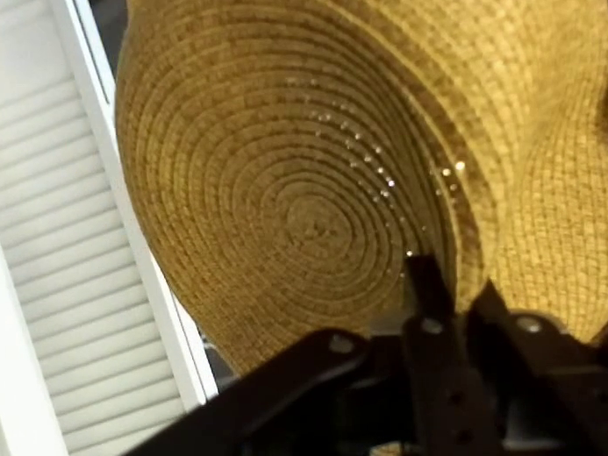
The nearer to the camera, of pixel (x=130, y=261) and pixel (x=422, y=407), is pixel (x=422, y=407).
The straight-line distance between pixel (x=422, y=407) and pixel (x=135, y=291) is 100 centimetres.
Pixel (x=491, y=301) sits 14 centimetres from the camera.
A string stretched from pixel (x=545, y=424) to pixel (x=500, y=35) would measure 8 centimetres.
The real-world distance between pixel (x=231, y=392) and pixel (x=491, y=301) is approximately 6 centimetres.
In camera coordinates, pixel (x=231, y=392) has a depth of 11 centimetres.
